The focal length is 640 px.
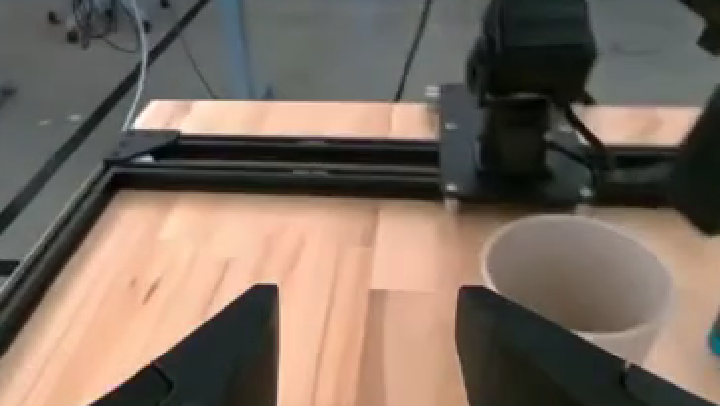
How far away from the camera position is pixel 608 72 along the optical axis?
2770 mm

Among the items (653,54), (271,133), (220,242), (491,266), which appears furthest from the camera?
(653,54)

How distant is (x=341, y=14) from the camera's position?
132.50 inches

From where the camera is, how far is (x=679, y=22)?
320.1cm

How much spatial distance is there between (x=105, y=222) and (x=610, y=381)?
537mm

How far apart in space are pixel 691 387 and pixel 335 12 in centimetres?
321.1

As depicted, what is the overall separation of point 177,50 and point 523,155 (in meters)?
2.796

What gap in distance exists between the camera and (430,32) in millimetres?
3153

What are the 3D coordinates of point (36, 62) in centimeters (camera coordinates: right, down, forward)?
(-155.9, -67.6, 296.8)

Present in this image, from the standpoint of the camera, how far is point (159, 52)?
302.5 centimetres

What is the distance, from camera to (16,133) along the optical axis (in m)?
2.412

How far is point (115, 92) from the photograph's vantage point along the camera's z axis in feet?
8.835

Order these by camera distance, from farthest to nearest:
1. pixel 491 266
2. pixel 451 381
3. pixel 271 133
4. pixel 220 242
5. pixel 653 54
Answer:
1. pixel 653 54
2. pixel 271 133
3. pixel 220 242
4. pixel 451 381
5. pixel 491 266

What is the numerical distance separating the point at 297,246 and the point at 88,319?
0.553ft

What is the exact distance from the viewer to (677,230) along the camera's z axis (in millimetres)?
525

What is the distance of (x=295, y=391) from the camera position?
1.311ft

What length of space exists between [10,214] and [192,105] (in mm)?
1573

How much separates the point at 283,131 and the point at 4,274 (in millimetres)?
1450

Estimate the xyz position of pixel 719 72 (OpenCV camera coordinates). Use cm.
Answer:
(147.2, -53.8, 273.9)

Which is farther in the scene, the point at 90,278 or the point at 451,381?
the point at 90,278

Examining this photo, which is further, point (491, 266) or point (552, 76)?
point (552, 76)

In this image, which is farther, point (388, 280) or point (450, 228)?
point (450, 228)

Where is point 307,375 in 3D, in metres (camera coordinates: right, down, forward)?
(-0.035, 0.111, 0.410)
